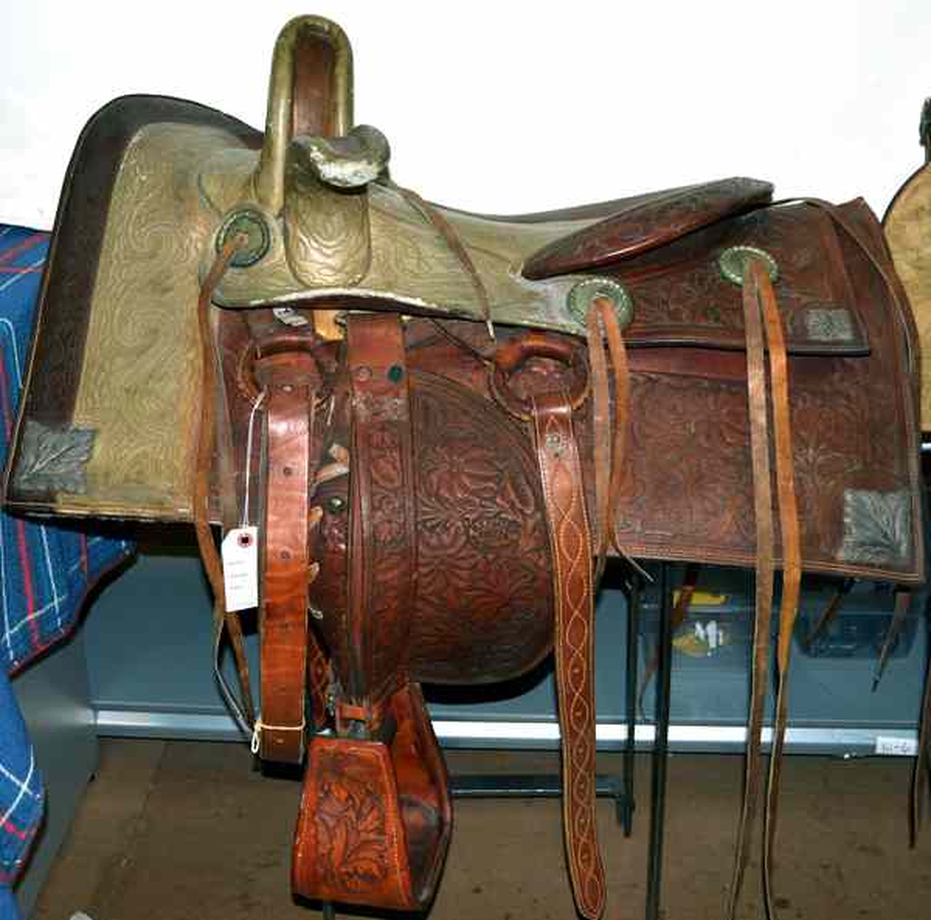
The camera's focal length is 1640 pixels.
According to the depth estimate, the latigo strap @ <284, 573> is 1.33 m from the camera.
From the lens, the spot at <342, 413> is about 1.34 m away.
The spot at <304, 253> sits 1.35 m from the camera.
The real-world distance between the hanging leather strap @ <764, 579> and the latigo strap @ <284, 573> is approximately 0.40 m.
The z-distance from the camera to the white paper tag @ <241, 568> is 1.38 m.
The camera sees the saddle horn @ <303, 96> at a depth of 1.38 m.
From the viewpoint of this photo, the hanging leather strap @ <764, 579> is 1.37 m away.
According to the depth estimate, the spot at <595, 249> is 1.37 m from the camera.
